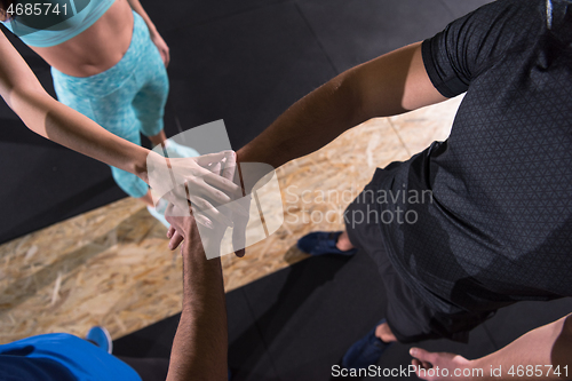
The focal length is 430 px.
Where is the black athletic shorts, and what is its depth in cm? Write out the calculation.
Pixel: (398, 293)
Endpoints: (350, 204), (460, 341)
Size in pixels = sqrt((460 - 350)^2 + (341 - 204)^2) = 176 px
Actual size: about 44.4 cm
Depth = focal length * actual size / size in pixels = 430 * 44.4 / 176 = 108.5 cm
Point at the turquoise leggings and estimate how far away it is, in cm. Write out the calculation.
Pixel: (122, 97)
Endpoints: (120, 187), (134, 13)
Size in pixels = sqrt((134 - 120)^2 + (187 - 13)^2) = 175 px
Actual size: about 46.0 cm
Depth = focal length * actual size / size in pixels = 430 * 46.0 / 175 = 113.0 cm
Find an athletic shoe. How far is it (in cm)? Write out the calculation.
Pixel: (323, 244)
Endpoints: (298, 241), (356, 248)
Size in pixels = sqrt((356 - 298)^2 + (248 - 241)^2) = 58 px
Actual size: about 20.2 cm
Depth = focal length * actual size / size in pixels = 430 * 20.2 / 58 = 149.8 cm
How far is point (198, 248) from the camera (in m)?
0.848
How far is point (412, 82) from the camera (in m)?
0.898
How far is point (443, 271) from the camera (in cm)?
90.9
